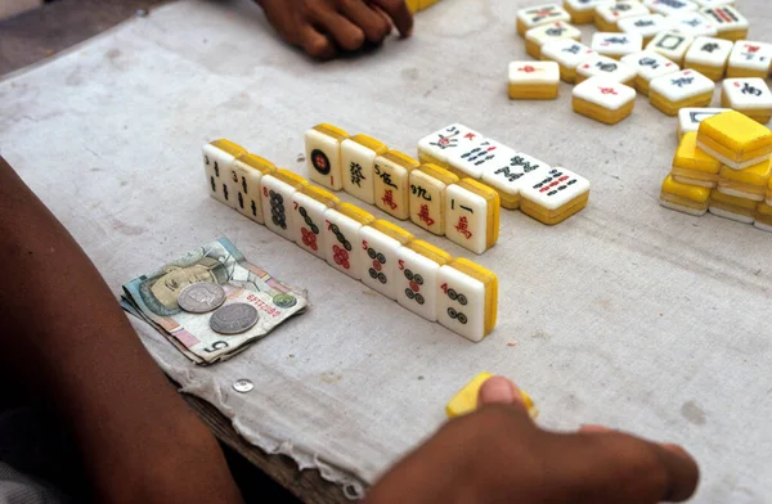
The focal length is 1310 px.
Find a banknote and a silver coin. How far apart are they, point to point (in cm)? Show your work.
Banknote: pixel (236, 287), depth ≈ 65.0 cm
Silver coin: pixel (233, 318), depth ≈ 62.6 cm
Gap across the image ≈ 1.4 cm
Depth gap = 65.0 - 62.6 = 2.4 cm
Total distance = sqrt(gap across the image^2 + depth gap^2) = sqrt(1.4^2 + 2.4^2) = 2.8 cm
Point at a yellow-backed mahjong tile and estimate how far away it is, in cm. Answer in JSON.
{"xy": [471, 399], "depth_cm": 57.0}
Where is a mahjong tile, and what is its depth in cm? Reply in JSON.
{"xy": [360, 166], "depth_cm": 69.6}
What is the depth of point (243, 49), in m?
0.872
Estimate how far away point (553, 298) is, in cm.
63.7
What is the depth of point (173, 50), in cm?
87.4
